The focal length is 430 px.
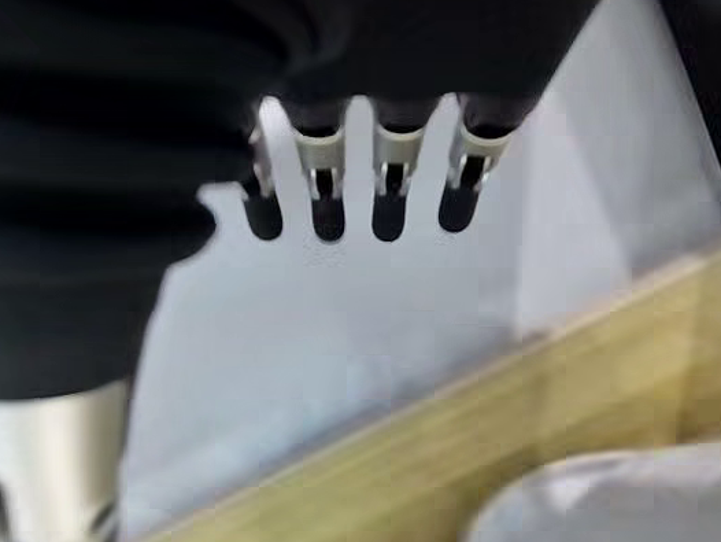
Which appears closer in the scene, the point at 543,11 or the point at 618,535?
the point at 543,11

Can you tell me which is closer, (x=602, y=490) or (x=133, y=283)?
(x=133, y=283)

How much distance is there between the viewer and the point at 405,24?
63 millimetres

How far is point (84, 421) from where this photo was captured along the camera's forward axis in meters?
0.073

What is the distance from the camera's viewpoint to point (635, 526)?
0.324 feet

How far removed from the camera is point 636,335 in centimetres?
17.3

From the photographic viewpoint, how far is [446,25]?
0.211 feet

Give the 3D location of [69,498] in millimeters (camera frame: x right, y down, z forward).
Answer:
(-56, 44, 81)

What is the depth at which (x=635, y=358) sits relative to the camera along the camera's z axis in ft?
0.571

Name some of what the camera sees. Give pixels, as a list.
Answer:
- grey slipper (651, 538)

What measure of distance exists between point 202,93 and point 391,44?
0.096 ft

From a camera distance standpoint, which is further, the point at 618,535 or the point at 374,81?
the point at 618,535

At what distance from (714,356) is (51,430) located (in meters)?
0.218

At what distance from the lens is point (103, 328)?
0.063 metres

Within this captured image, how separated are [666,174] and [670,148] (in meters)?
0.012

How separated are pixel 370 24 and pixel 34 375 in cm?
6.8

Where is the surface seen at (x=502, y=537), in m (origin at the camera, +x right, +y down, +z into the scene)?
(0.049, 0.092, 0.141)

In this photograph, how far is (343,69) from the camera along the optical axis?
0.228 feet
